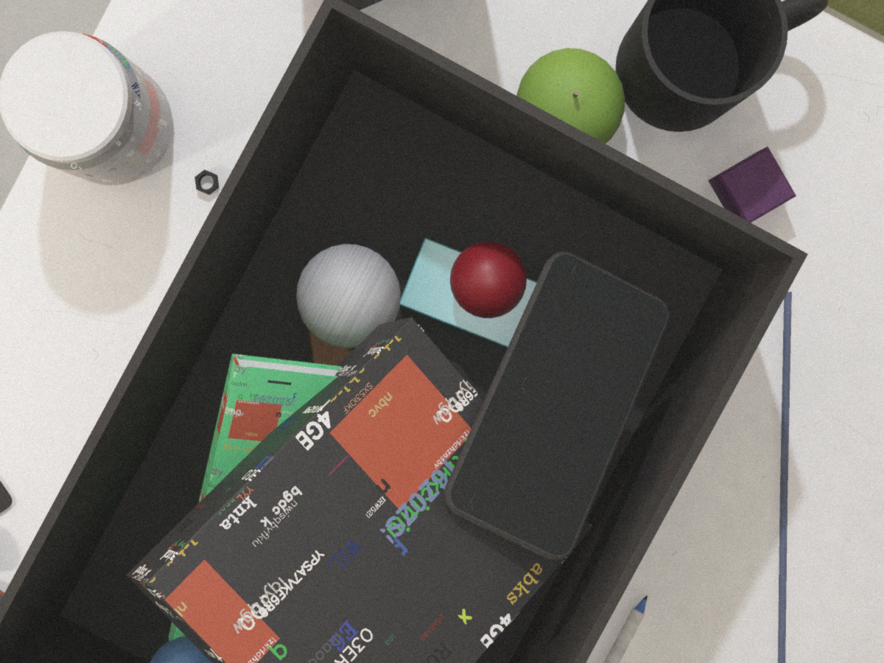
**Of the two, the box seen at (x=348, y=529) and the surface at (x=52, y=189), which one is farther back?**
the surface at (x=52, y=189)

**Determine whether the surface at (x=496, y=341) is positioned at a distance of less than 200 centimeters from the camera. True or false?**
true

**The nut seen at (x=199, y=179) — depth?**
82.7 centimeters

